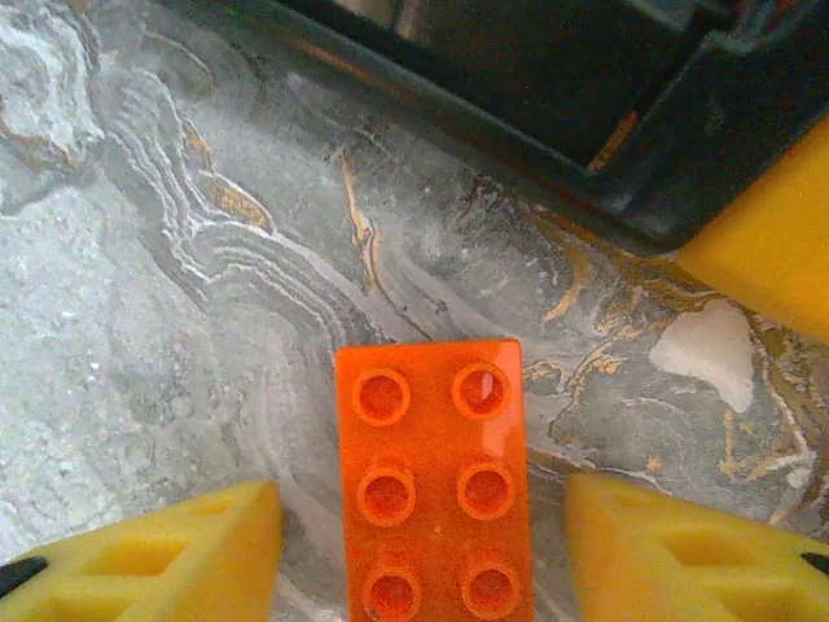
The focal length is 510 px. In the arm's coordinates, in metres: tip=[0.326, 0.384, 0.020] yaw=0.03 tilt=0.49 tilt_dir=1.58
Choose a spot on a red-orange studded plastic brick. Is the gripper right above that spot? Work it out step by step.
Red-orange studded plastic brick: at (433, 447)
Where the gripper would land: (422, 503)
Gap right in the image ≈ 0.002 m
Gap up in the image ≈ 0.012 m
Image right, in the arm's axes = (cos(yaw), sin(yaw)) = (cos(0.03), sin(0.03)) = (1.000, 0.030)
Image up, in the arm's axes = (-sin(yaw), cos(yaw)) = (-0.030, 1.000)
Move = gap right * image right + gap up * image up = 0.002 * (1.000, 0.030) + 0.012 * (-0.030, 1.000) = (0.002, 0.012) m
Target = tip + move = (0.326, 0.384) + (0.002, 0.012) = (0.328, 0.396) m
Length of the move = sqrt(0.002^2 + 0.012^2) = 0.012 m
Lined up (within 0.02 m)? 0.012 < 0.02, so yes
